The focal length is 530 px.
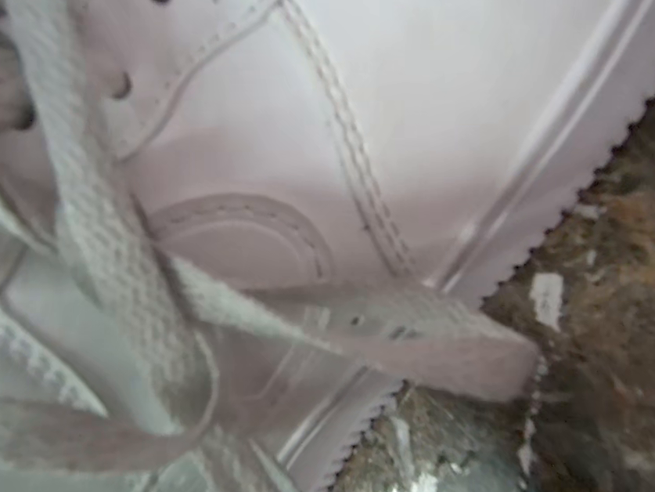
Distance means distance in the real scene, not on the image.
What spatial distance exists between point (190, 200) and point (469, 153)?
4.7cm

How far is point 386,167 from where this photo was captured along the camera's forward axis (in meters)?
0.088

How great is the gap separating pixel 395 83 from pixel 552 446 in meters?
0.078

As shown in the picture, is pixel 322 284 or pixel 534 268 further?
pixel 534 268

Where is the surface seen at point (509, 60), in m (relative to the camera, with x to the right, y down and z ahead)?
(0.030, -0.028, 0.088)

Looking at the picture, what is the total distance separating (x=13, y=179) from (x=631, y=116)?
0.350 ft

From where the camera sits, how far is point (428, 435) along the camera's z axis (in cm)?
12.9

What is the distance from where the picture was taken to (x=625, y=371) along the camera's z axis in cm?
10.3

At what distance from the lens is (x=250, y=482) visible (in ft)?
0.285

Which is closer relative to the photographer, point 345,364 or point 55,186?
point 55,186

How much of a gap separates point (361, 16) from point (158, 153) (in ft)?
0.122

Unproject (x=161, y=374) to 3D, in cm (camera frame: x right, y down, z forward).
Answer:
(-2.3, 1.7, 7.4)

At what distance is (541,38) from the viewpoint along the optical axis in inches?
3.44

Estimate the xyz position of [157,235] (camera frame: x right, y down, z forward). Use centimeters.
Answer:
(-2.5, -0.1, 7.9)

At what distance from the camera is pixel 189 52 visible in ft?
0.266

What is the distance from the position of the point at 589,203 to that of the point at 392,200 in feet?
0.160

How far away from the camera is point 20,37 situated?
0.071 m

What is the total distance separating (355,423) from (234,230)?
65 millimetres

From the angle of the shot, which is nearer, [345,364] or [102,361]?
[102,361]

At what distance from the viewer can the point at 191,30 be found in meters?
0.081

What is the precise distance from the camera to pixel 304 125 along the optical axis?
0.085 m
